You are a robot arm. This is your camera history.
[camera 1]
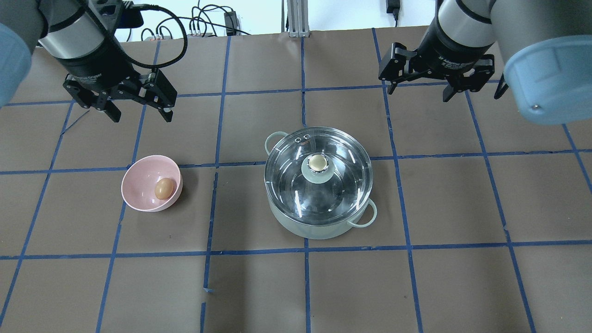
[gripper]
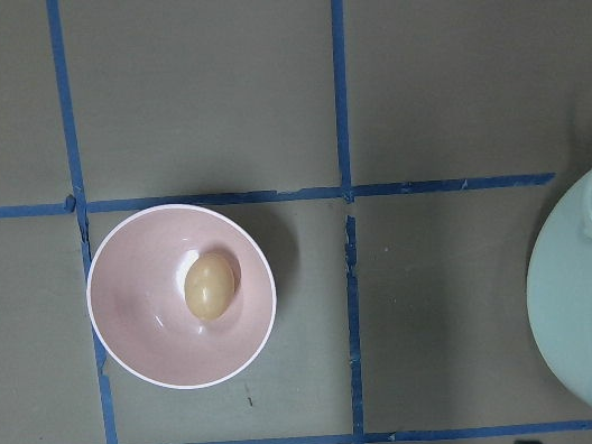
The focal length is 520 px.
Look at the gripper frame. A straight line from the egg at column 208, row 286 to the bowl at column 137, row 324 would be 73 millimeters long.
